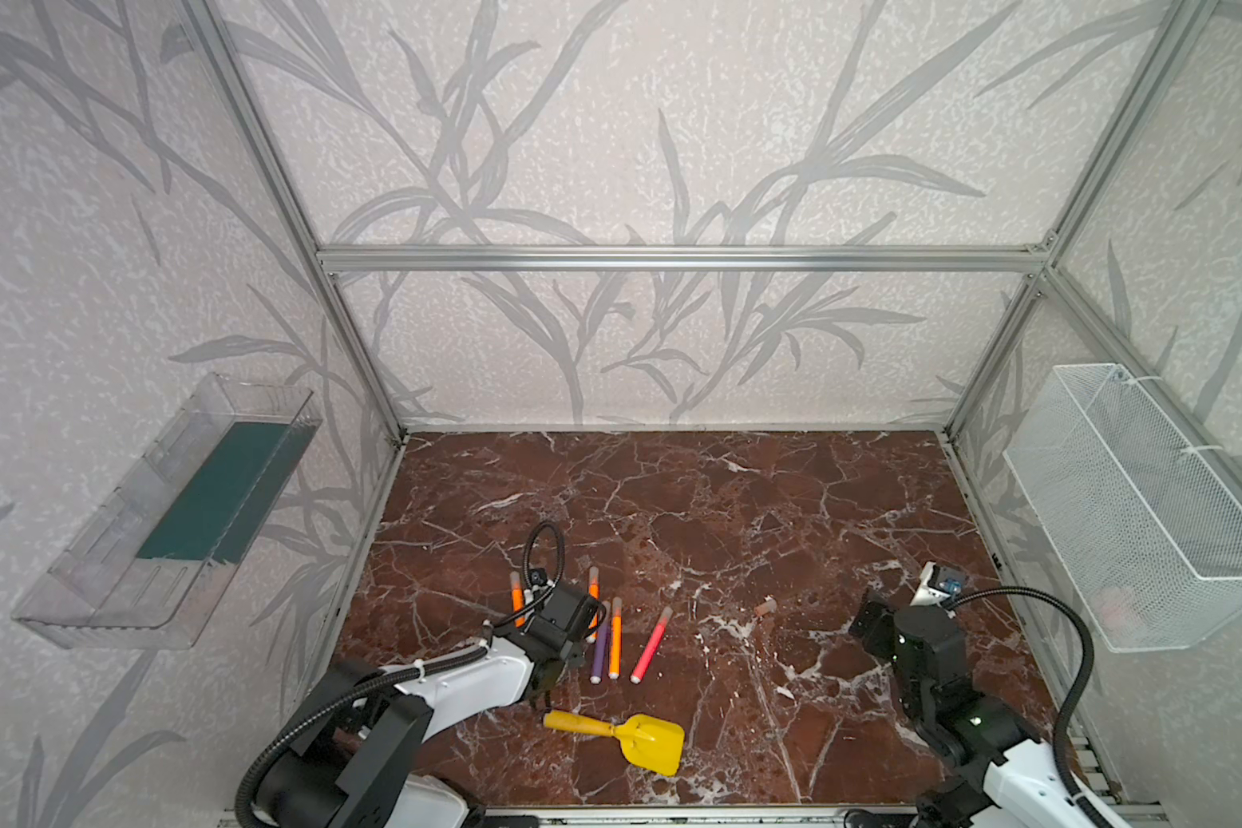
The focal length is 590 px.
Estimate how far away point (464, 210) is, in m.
0.922
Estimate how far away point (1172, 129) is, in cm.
76.6
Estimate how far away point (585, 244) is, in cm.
96.8
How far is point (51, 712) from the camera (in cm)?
56.4
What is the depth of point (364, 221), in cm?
93.9
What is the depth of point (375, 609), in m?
0.976
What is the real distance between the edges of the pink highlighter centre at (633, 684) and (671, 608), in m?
0.134
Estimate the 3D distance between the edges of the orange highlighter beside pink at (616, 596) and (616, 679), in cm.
13.5
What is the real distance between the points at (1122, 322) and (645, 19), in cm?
78.3
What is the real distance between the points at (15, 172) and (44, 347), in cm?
15.5
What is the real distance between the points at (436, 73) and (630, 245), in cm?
35.1
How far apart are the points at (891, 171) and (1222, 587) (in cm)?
67.7
